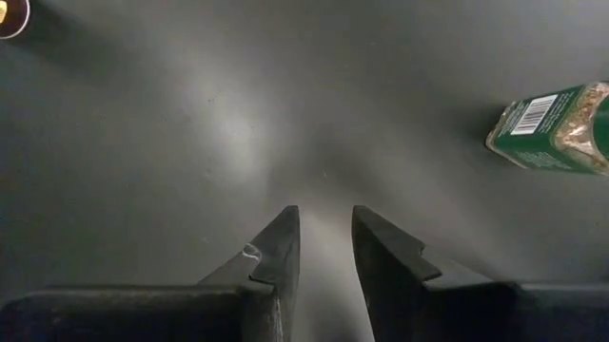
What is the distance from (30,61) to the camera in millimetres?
272

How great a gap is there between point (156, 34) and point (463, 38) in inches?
10.09

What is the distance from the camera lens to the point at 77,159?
0.275 m

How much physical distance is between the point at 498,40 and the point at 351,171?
158 millimetres

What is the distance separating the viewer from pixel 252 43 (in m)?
0.260

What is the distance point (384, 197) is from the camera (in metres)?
0.261

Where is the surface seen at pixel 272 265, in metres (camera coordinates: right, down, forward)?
(-0.006, 0.020, 0.065)

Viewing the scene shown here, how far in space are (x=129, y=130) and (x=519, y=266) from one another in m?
0.352

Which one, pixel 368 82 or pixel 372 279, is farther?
pixel 368 82

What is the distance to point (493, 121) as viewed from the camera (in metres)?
0.251

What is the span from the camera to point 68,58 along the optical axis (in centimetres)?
27.0

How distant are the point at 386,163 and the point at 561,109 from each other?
0.118 m

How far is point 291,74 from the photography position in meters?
0.260

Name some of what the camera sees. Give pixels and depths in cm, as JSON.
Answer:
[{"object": "green-lidded jar", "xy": [552, 128], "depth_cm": 18.2}]

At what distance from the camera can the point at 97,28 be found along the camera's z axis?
26.7 cm

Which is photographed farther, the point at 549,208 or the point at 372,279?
the point at 549,208

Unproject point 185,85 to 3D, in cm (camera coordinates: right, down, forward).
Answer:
(-10.1, -7.1, 26.5)
